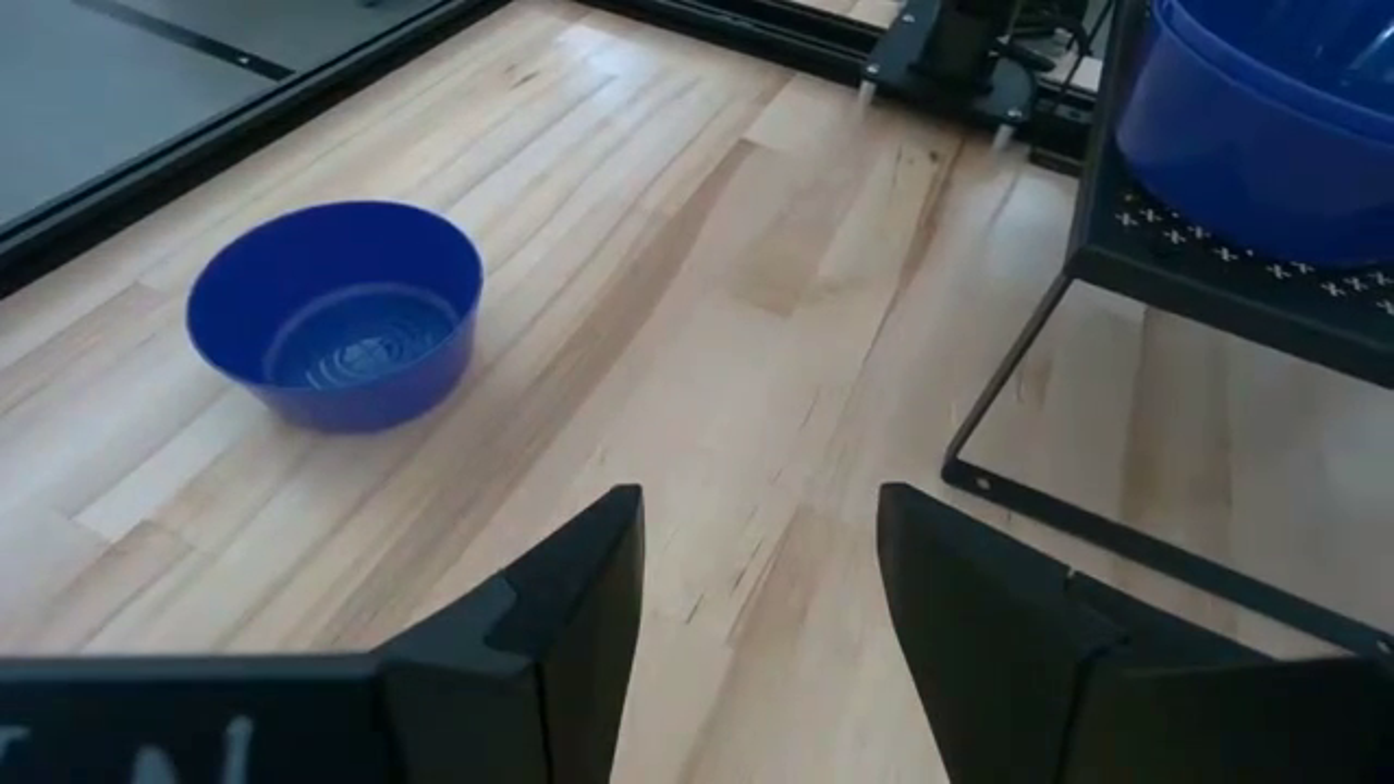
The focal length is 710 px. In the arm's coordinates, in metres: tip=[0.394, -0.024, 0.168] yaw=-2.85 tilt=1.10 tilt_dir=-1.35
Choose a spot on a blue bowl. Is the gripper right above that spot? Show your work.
Blue bowl: pixel (336, 297)
Going straight down, the gripper lands: below the picture
Offset right in the picture: about -0.176 m
Offset up in the picture: about 0.219 m
Picture right, in the arm's axes = (cos(yaw), sin(yaw)) = (cos(-2.85), sin(-2.85)) = (-0.958, -0.287)
Picture up, in the arm's axes = (-sin(yaw), cos(yaw)) = (0.287, -0.958)
Move = offset right * picture right + offset up * picture up = -0.176 * (-0.958, -0.287) + 0.219 * (0.287, -0.958) = (0.231, -0.159) m
Goal = tip + move = (0.394, -0.024) + (0.231, -0.159) = (0.625, -0.183) m
Length of the move = sqrt(0.231^2 + (-0.159)^2) = 0.280 m
Lined up (within 0.02 m)? 0.280 >= 0.02, so no
